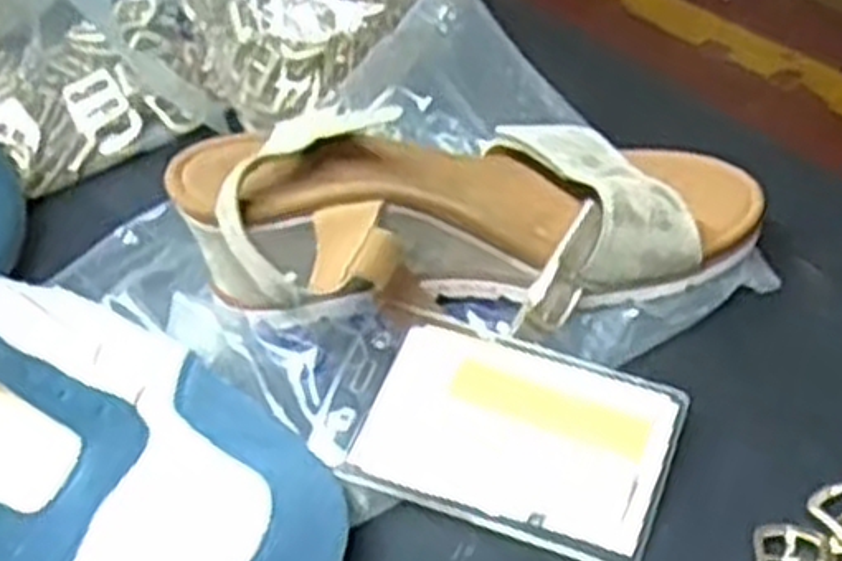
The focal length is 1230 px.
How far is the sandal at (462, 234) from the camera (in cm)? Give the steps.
Edge pixels: (163, 185), (758, 238)
Actual span: about 24.5 cm
Span in the image = sqrt((758 - 163)^2 + (238 - 185)^2) = 597 px
Depth = focal length * actual span / span in the image = 1230 * 24.5 / 597 = 50.5 cm
